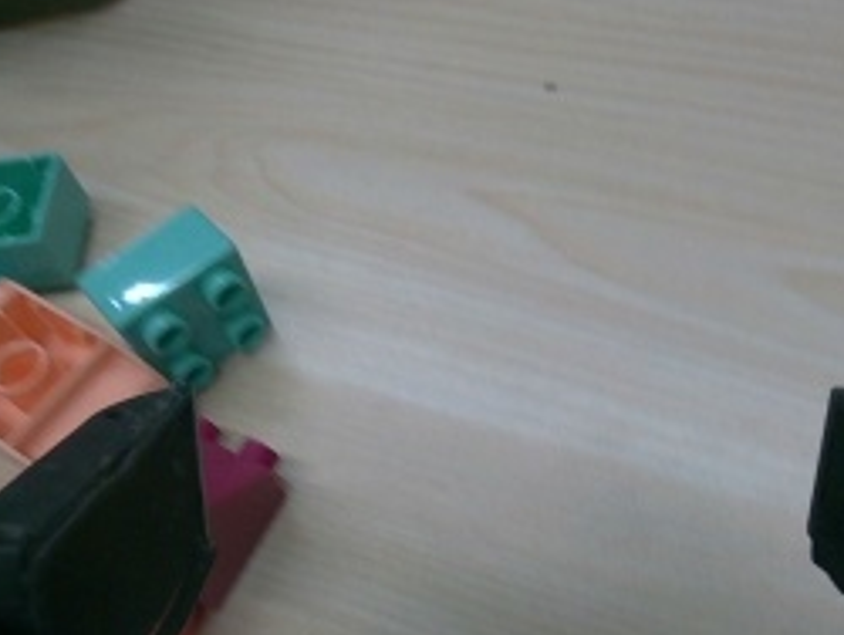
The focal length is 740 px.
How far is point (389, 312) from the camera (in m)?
0.192
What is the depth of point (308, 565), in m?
0.159
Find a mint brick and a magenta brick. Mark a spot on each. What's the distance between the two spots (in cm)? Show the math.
Mint brick: at (180, 295), depth ≈ 16.2 cm
Magenta brick: at (241, 494), depth ≈ 14.7 cm
Difference across the image ≈ 4.5 cm
Depth difference = 16.2 - 14.7 = 1.5 cm
Total distance = √(difference across the image² + depth difference²) = √(4.5² + 1.5²) = 4.7 cm
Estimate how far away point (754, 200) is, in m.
0.203
